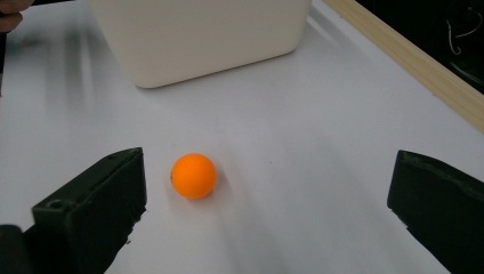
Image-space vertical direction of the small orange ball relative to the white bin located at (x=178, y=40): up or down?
Down.
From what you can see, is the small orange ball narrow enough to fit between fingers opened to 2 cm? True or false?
False.
